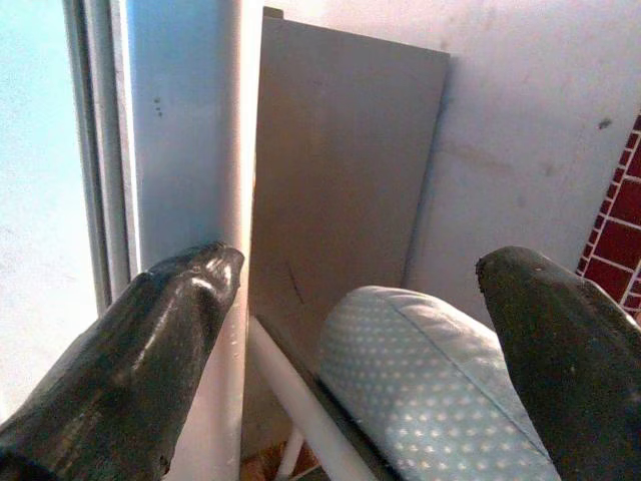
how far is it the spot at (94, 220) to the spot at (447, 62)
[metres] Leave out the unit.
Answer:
0.686
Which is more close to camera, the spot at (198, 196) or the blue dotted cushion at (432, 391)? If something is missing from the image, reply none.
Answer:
spot at (198, 196)
